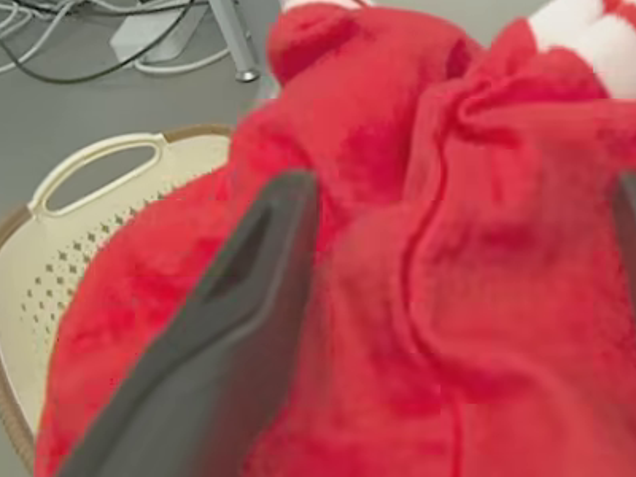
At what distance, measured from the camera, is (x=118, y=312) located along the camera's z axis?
21.5cm

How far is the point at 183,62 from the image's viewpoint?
3.589ft

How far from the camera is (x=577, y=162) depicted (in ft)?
0.34

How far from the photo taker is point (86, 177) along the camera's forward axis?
2.534 feet

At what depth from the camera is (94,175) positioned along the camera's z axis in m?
0.77

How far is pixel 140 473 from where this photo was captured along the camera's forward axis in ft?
0.23

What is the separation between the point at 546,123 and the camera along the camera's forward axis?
10.7cm
